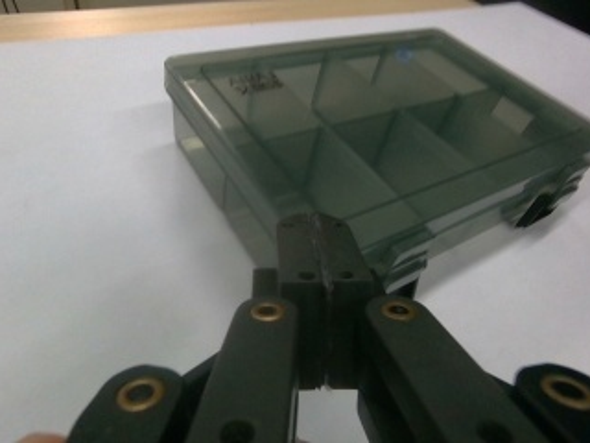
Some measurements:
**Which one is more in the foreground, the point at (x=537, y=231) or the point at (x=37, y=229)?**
the point at (x=37, y=229)

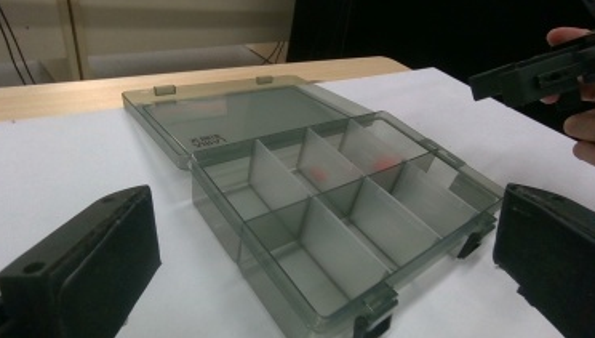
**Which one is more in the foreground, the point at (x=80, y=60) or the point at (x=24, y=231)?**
the point at (x=24, y=231)

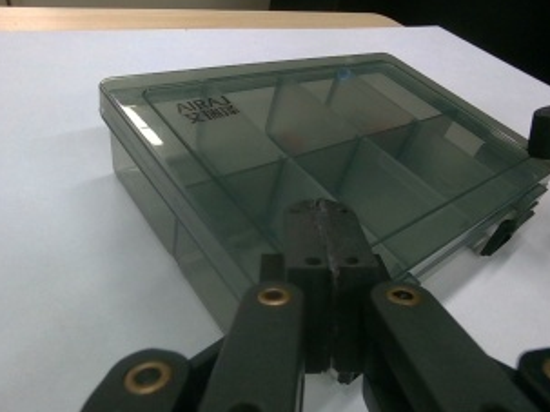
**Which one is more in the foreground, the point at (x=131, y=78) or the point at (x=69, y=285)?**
the point at (x=69, y=285)

